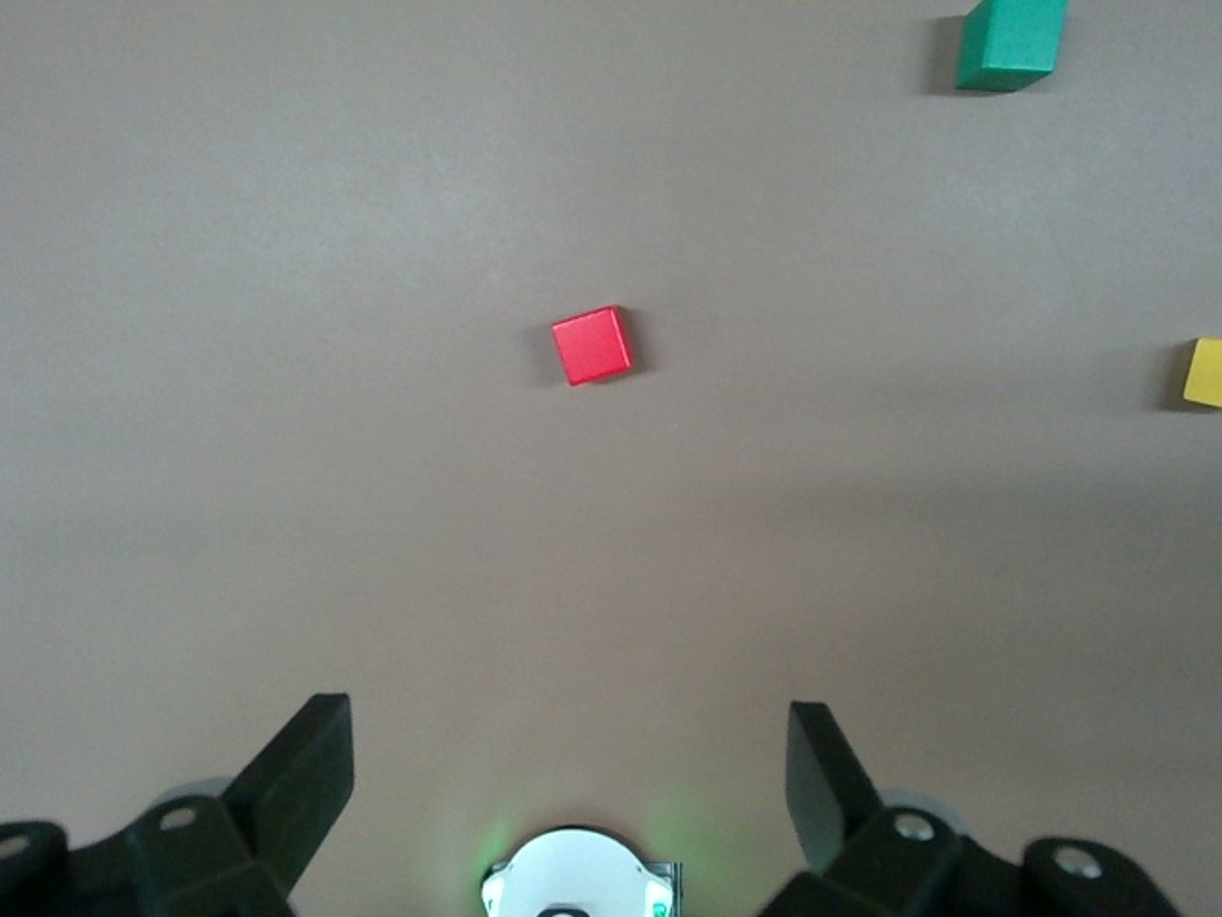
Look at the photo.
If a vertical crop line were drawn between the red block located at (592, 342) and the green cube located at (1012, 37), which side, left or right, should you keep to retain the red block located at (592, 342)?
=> Left.
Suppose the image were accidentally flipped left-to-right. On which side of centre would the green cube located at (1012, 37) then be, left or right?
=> Left.
